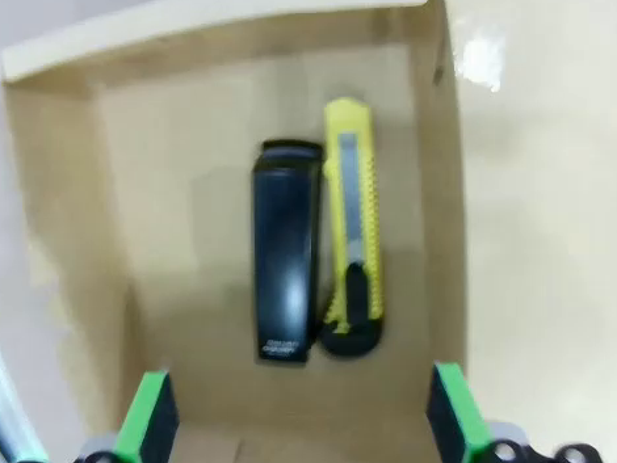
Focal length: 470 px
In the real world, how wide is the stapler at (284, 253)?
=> 3.2cm
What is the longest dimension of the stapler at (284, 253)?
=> 11.8cm
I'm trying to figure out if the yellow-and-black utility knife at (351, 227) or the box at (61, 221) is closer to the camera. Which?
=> The box
